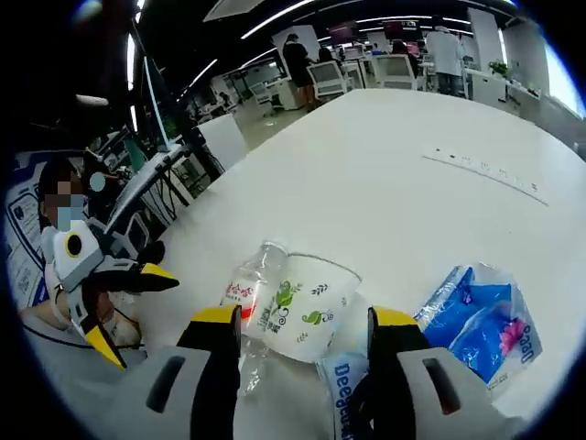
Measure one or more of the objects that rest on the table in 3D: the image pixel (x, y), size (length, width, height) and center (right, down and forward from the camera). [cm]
- white paper cup: [313, 297]; [7.8, 5.4, 6.4]; [1.9, 8.1, 14.6] cm

